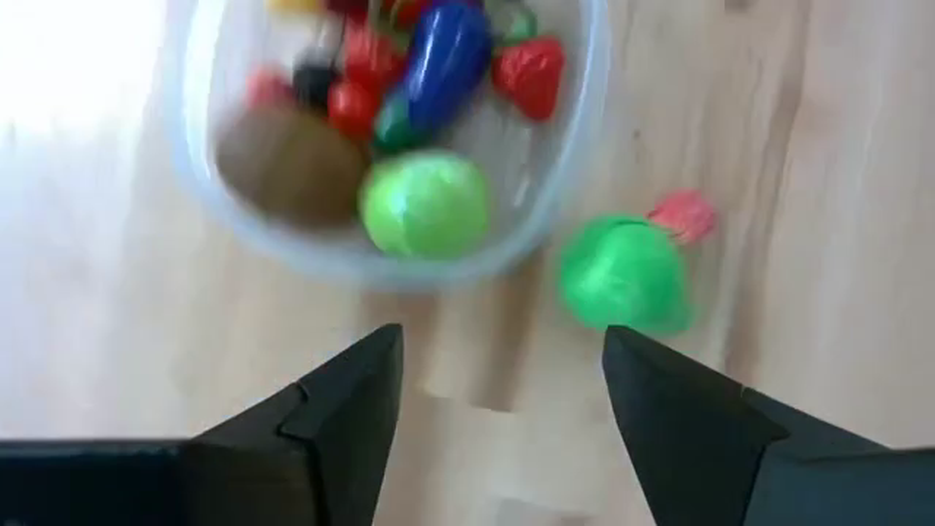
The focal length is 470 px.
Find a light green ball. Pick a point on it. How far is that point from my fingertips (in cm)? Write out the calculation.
Where the fingertips would meet: at (515, 350), depth ≈ 11.0 cm
Light green ball: at (425, 205), depth ≈ 18.5 cm
Ahead = object depth − fingertip depth = 18.5 − 11.0 = 7.5 cm
Right of the fingertips ≈ -2.8 cm
Down from the fingertips ≈ -4.3 cm
Total distance = √(ahead² + right² + down²) = √(7.5² + (-2.8)² + (-4.3)²) = 9.1 cm
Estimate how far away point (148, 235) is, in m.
0.245
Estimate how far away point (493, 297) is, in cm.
22.7
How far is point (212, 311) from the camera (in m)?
0.241
